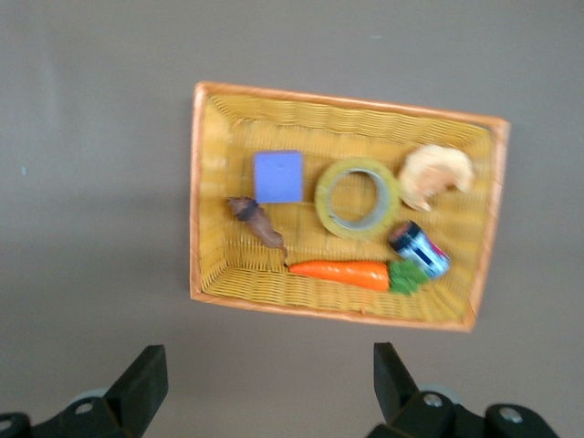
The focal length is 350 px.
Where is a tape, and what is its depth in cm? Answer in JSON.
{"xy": [366, 228], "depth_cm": 49.5}
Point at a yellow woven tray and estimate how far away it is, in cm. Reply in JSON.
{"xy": [240, 120], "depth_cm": 49.2}
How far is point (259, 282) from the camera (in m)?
0.509
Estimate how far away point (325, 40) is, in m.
0.481
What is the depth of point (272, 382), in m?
0.550
